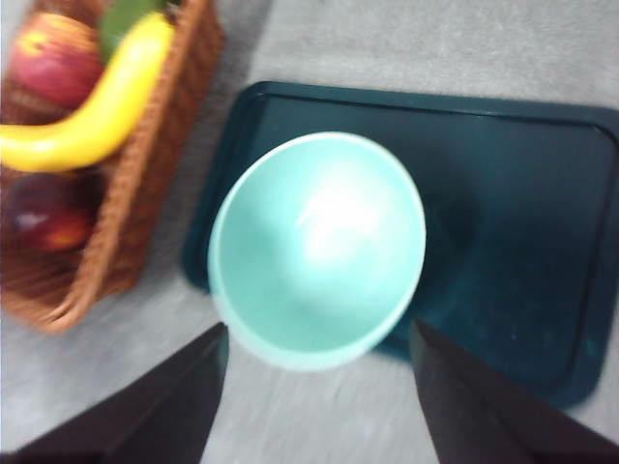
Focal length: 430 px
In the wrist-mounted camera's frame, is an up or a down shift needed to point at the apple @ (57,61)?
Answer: up
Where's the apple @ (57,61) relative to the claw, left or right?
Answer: left
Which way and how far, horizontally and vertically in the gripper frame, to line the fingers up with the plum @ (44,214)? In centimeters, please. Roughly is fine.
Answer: 19cm left, then 3cm down
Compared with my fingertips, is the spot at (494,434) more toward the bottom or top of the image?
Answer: bottom
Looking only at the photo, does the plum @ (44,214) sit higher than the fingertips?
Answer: yes
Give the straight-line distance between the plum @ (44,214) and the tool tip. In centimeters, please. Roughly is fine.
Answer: about 27cm
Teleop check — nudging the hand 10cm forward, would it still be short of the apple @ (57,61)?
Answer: yes
